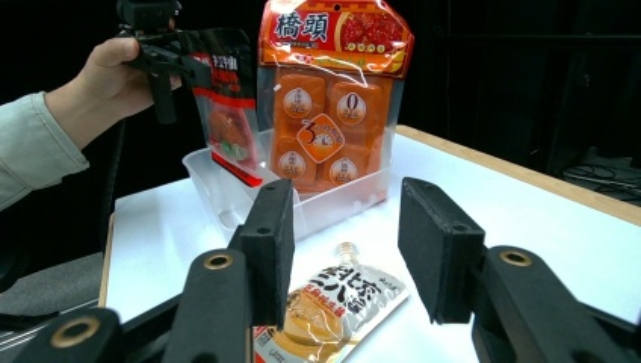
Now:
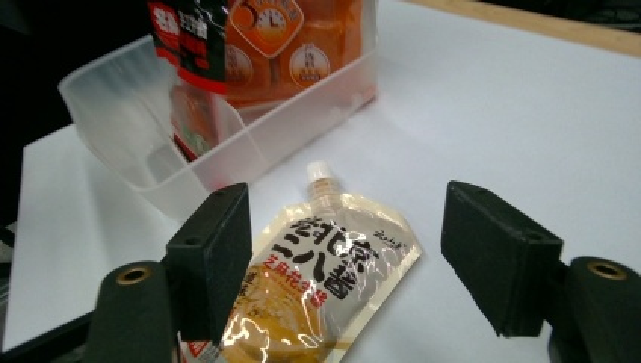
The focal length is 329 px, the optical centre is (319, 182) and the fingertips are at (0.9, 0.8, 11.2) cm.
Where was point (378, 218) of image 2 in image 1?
[382, 272]
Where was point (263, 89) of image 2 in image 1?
[309, 183]
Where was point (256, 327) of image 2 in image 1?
[296, 324]
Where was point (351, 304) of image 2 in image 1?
[361, 318]
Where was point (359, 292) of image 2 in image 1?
[366, 312]
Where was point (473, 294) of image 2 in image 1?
[417, 283]
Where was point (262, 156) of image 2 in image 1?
[305, 225]
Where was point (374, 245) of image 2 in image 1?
[378, 285]
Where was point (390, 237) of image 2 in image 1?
[389, 282]
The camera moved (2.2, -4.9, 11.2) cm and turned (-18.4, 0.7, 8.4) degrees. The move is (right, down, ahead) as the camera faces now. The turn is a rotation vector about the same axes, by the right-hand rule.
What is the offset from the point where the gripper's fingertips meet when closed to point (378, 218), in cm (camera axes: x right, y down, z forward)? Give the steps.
In image 1: (382, 272)
Lens distortion: small
With the camera's turn undone = (382, 272) rotated by (18.4, -0.7, -8.4) degrees = (380, 155)
Shift in y = 155 − 218 = -63 px
Pixels from centre = 155 − 182 = -27 px
Depth = (focal length × move down − pixels from centre × move ahead) / shift = (329 × (-4.9) − (-27) × 11.2) / (-63) = (-1612.1 − (-302.4)) / (-63) = -1309.7 / (-63) = 20.8 cm
Right of the camera = (x − centre x) × depth / focal length = (378 − 319) × 20.8 / 329 = 3.7 cm
Down from the camera = (y − centre y) × depth / focal length = (218 − 182) × 20.8 / 329 = 2.3 cm
Offset = (right, down, depth) − fingertips = (3.7, 2.3, 20.8) − (0.9, 0.8, 11.2) = (2.8, 1.5, 9.6) cm
Between the fingers? no
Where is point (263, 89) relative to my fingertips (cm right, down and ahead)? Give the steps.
In image 1: (309, 183)
Lens distortion: small
With the camera's turn undone = (309, 183) rotated by (18.4, -0.7, -8.4) degrees = (297, 76)
Shift in x = 297 − 263 = 34 px
Pixels from centre = 297 − 319 = -22 px
Depth = (focal length × move right − pixels from centre × move ahead) / shift = (329 × 2.2 − (-22) × 11.2) / 34 = (723.8 − (-246.4)) / 34 = 970.2 / 34 = 28.5 cm
Right of the camera = (x − centre x) × depth / focal length = (263 − 319) × 28.5 / 329 = -4.9 cm
Down from the camera = (y − centre y) × depth / focal length = (89 − 182) × 28.5 / 329 = -8.1 cm
Offset = (right, down, depth) − fingertips = (-4.9, -8.1, 28.5) − (0.9, 0.8, 11.2) = (-5.8, -8.9, 17.3) cm
Between the fingers? no
